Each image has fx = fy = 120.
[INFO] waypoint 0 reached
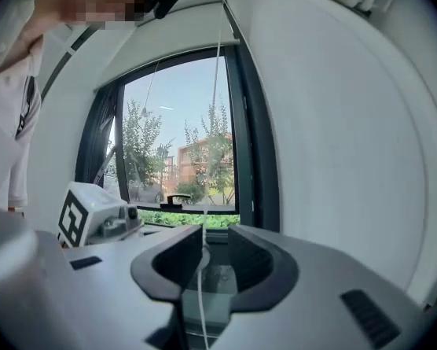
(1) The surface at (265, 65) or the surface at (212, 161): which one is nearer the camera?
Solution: the surface at (265, 65)
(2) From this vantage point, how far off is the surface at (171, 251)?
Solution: about 6.2 cm
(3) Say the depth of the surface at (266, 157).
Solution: about 24.1 cm
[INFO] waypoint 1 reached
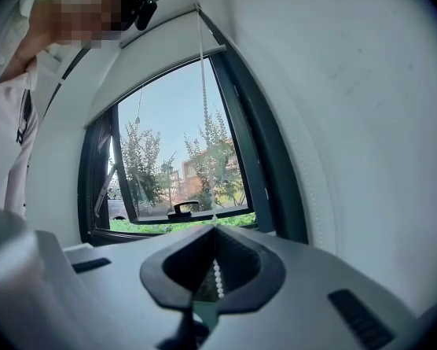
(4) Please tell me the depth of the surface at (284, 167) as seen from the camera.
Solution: about 19.3 cm
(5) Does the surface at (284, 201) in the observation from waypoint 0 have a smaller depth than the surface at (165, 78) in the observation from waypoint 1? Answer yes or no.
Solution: yes
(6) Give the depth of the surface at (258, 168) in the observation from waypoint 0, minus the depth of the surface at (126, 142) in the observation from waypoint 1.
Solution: -29.5 cm
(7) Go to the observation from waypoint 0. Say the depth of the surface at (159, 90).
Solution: about 49.4 cm
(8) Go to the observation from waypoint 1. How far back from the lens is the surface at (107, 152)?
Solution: about 50.9 cm
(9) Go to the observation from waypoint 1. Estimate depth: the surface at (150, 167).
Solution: about 53.7 cm
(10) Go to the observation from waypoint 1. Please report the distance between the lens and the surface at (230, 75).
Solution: about 28.9 cm
